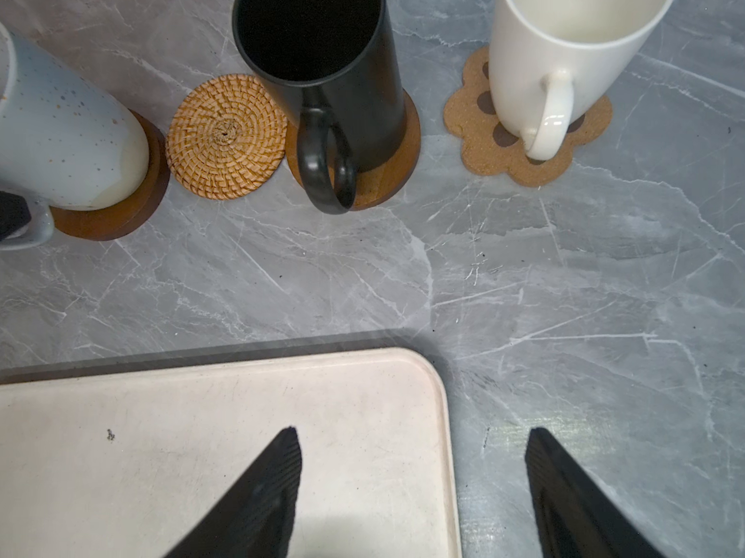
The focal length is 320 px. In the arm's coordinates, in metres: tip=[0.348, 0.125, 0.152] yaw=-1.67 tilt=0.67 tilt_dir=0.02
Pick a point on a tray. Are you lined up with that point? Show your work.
Tray: at (432, 380)
Going straight down, the gripper lands at: (439, 383)
Offset right in the picture ≈ -0.005 m
Offset up in the picture ≈ 0.000 m
Picture right, in the arm's axes = (cos(yaw), sin(yaw)) = (cos(-1.67), sin(-1.67)) = (-0.099, -0.995)
Picture up, in the arm's axes = (-sin(yaw), cos(yaw)) = (0.995, -0.099)
Move = offset right × picture right + offset up × picture up = -0.005 × (-0.099, -0.995) + 0.000 × (0.995, -0.099) = (0.000, 0.005) m
Target = tip + move = (0.348, 0.125) + (0.000, 0.005) = (0.348, 0.130) m
Distance to move = √(0.000² + 0.005²) = 0.005 m
Lined up (within 0.02 m)? 0.005 < 0.02, so yes
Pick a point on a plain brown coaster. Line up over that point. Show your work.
Plain brown coaster: at (398, 165)
Going straight down, the gripper lands at: (439, 383)
Offset right in the picture ≈ -0.032 m
Offset up in the picture ≈ 0.150 m
Picture right, in the arm's axes = (cos(yaw), sin(yaw)) = (cos(-1.67), sin(-1.67)) = (-0.099, -0.995)
Picture up, in the arm's axes = (-sin(yaw), cos(yaw)) = (0.995, -0.099)
Move = offset right × picture right + offset up × picture up = -0.032 × (-0.099, -0.995) + 0.150 × (0.995, -0.099) = (0.152, 0.017) m
Target = tip + move = (0.348, 0.125) + (0.152, 0.017) = (0.500, 0.142) m
Distance to move = √(0.152² + 0.017²) = 0.153 m
Already lined up (within 0.02 m)? 0.153 ≥ 0.02, so no
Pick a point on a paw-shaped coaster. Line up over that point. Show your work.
Paw-shaped coaster: at (477, 125)
Going straight down, the gripper lands at: (439, 383)
Offset right in the picture ≈ 0.030 m
Offset up in the picture ≈ 0.181 m
Picture right, in the arm's axes = (cos(yaw), sin(yaw)) = (cos(-1.67), sin(-1.67)) = (-0.099, -0.995)
Picture up, in the arm's axes = (-sin(yaw), cos(yaw)) = (0.995, -0.099)
Move = offset right × picture right + offset up × picture up = 0.030 × (-0.099, -0.995) + 0.181 × (0.995, -0.099) = (0.177, -0.048) m
Target = tip + move = (0.348, 0.125) + (0.177, -0.048) = (0.525, 0.077) m
Distance to move = √(0.177² + (-0.048)²) = 0.183 m
Already lined up (within 0.02 m)? 0.183 ≥ 0.02, so no
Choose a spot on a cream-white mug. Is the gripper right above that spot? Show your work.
Cream-white mug: at (568, 54)
Going straight down, the gripper lands at: (439, 383)
Offset right in the picture ≈ 0.065 m
Offset up in the picture ≈ 0.152 m
Picture right, in the arm's axes = (cos(yaw), sin(yaw)) = (cos(-1.67), sin(-1.67)) = (-0.099, -0.995)
Picture up, in the arm's axes = (-sin(yaw), cos(yaw)) = (0.995, -0.099)
Move = offset right × picture right + offset up × picture up = 0.065 × (-0.099, -0.995) + 0.152 × (0.995, -0.099) = (0.145, -0.080) m
Target = tip + move = (0.348, 0.125) + (0.145, -0.080) = (0.493, 0.045) m
Distance to move = √(0.145² + (-0.080)²) = 0.166 m
Lined up (within 0.02 m)? 0.166 ≥ 0.02, so no
